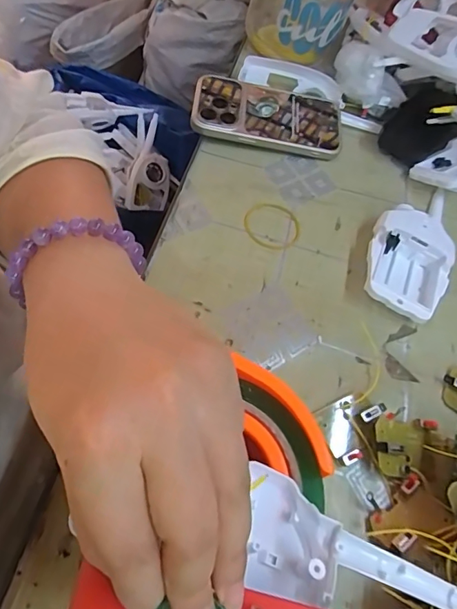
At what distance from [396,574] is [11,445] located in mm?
252

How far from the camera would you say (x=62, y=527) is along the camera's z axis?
0.856ft

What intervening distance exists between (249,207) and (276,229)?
3.2 cm

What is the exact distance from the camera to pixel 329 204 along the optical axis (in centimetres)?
41.7

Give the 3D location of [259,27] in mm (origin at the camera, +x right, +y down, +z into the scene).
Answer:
(38, -333, 509)

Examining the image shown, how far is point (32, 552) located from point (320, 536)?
151 millimetres

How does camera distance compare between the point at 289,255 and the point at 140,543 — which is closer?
the point at 140,543

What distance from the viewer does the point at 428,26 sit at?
1.444 feet

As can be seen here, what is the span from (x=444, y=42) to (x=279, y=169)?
0.199 metres

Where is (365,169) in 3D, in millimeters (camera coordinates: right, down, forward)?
(133, -136, 448)

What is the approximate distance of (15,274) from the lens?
0.197 metres

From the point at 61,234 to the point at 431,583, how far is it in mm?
215

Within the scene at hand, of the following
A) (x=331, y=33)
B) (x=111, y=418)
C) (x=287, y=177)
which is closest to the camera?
(x=111, y=418)

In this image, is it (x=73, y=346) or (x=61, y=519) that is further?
(x=61, y=519)

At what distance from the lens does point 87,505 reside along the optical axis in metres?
0.141

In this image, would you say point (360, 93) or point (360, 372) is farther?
point (360, 93)

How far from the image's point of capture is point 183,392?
0.476ft

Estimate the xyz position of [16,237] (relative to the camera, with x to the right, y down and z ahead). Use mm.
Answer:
(-132, -42, 265)

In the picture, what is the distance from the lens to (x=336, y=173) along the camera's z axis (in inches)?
17.28

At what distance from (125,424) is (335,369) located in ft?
0.759

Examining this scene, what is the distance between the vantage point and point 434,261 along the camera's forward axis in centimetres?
38.6

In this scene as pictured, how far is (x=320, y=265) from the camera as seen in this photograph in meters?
0.384

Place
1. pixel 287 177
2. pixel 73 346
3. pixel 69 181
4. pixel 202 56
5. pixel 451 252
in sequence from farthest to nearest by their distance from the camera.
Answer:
pixel 202 56 > pixel 287 177 > pixel 451 252 > pixel 69 181 > pixel 73 346
